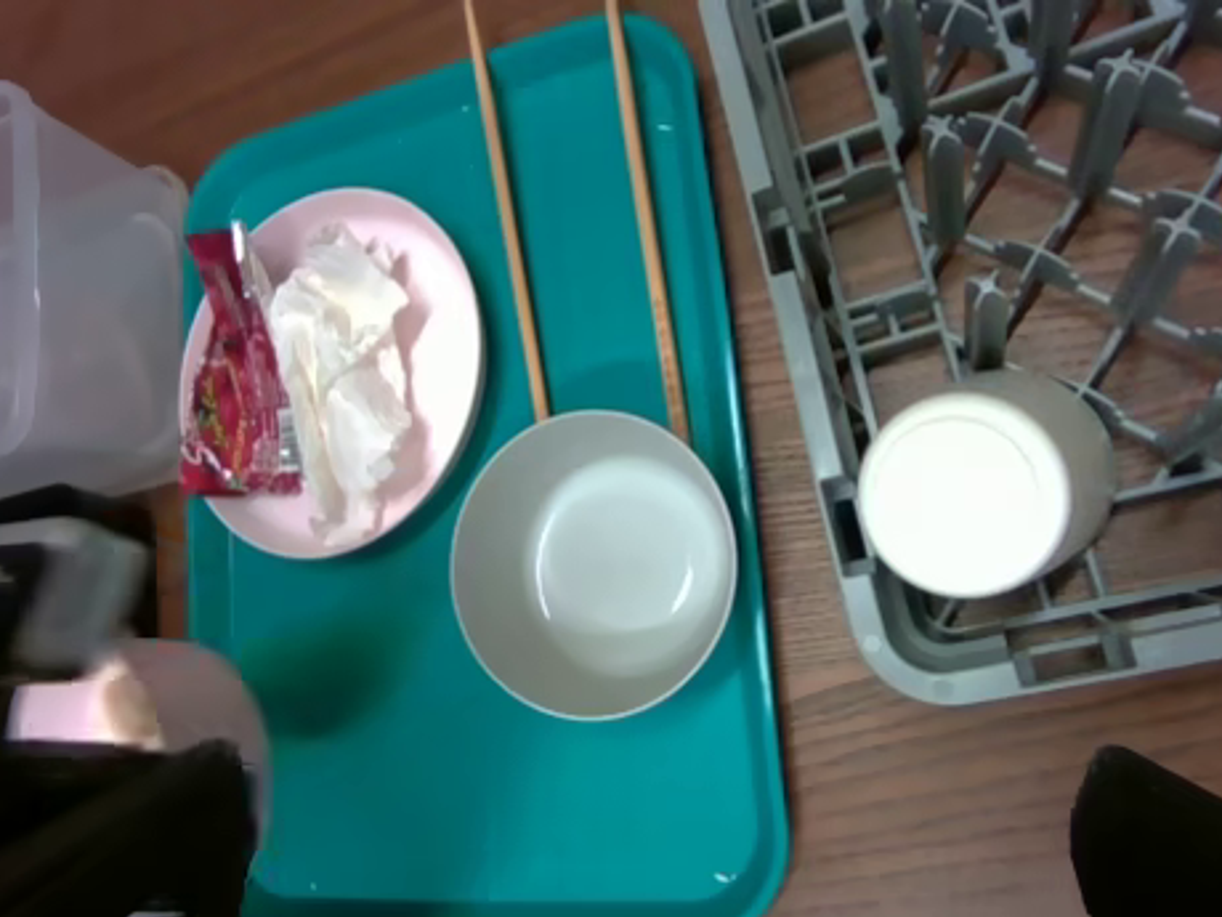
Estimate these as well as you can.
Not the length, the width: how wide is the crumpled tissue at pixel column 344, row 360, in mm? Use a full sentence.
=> To grasp the crumpled tissue at pixel column 344, row 360, the gripper must open about 59 millimeters.
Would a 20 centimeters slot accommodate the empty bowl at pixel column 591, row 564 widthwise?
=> Yep.
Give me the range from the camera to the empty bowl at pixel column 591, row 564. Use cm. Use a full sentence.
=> The empty bowl at pixel column 591, row 564 is at a depth of 37.9 centimeters.
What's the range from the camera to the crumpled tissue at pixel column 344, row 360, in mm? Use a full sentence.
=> From where the picture was taken, the crumpled tissue at pixel column 344, row 360 is about 429 millimeters away.
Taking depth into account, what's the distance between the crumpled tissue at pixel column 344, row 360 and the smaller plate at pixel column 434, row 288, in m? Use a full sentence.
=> The distance separating the crumpled tissue at pixel column 344, row 360 and the smaller plate at pixel column 434, row 288 is roughly 0.059 meters.
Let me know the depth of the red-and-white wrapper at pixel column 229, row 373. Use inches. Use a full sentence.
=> In this image, the depth of the red-and-white wrapper at pixel column 229, row 373 is roughly 17.3 inches.
